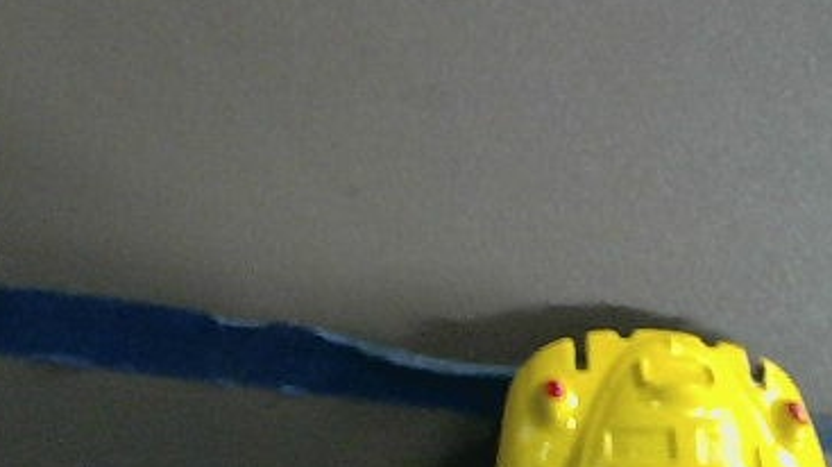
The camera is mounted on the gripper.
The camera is 149 millimeters above the table.
